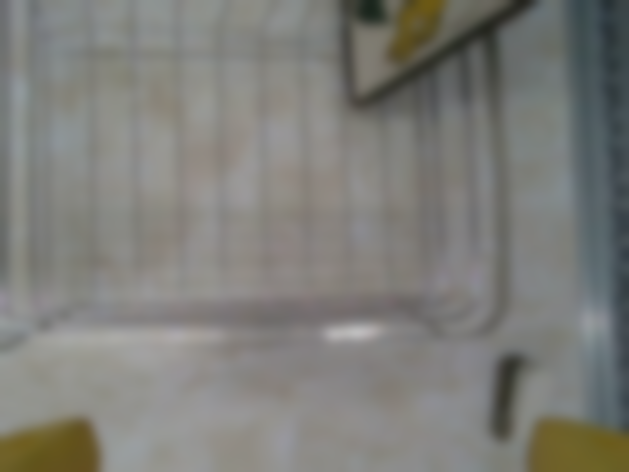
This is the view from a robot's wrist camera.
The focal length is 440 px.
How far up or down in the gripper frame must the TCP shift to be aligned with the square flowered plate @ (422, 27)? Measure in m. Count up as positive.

+0.092

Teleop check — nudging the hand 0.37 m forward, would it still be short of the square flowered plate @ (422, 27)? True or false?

false

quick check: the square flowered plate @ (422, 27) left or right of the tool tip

right

